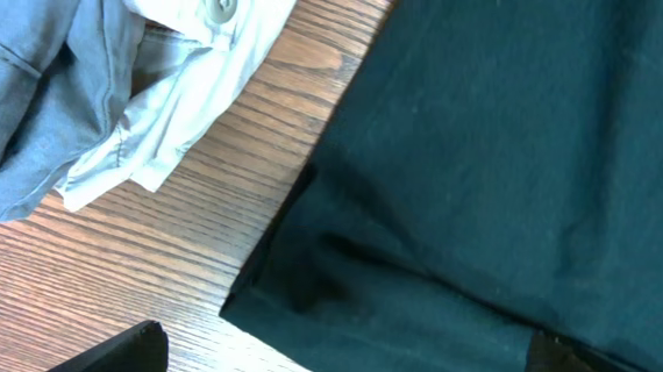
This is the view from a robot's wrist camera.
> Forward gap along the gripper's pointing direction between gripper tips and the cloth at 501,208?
~113 mm
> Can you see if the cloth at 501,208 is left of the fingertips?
No
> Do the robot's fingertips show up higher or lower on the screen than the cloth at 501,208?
Lower
